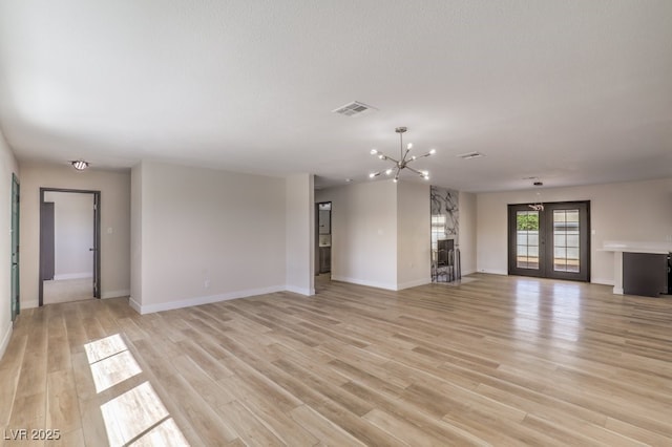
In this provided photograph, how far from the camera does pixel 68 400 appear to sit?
109 inches

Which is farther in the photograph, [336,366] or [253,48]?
[336,366]

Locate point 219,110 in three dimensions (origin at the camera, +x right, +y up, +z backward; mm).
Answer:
(-1124, 1094, -3172)

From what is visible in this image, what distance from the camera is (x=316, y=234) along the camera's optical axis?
33.9 feet

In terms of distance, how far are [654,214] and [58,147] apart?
11887 millimetres

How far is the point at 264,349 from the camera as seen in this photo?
3.87 metres

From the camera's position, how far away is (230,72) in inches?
94.8

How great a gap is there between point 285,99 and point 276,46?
0.83 meters

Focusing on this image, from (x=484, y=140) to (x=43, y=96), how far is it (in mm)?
4611

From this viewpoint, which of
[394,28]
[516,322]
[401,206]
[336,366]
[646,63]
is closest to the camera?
[394,28]

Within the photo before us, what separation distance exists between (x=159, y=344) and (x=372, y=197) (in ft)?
18.1

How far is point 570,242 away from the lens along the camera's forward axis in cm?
905

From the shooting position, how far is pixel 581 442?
7.30ft

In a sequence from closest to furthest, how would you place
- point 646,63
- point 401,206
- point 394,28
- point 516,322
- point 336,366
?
point 394,28, point 646,63, point 336,366, point 516,322, point 401,206

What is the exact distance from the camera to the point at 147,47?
6.77 ft

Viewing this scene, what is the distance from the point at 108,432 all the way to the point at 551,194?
10.6 m

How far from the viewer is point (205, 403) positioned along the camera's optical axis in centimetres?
271

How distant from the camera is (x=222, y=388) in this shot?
2959mm

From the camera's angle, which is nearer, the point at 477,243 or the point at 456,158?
the point at 456,158

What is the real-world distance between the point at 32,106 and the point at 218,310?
3.81 meters

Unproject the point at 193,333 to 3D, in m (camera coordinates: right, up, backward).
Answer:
(-1.94, -1.50, -4.47)

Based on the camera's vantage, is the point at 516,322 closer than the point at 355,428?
No

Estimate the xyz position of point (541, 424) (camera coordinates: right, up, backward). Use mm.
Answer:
(1521, -1490, -2426)
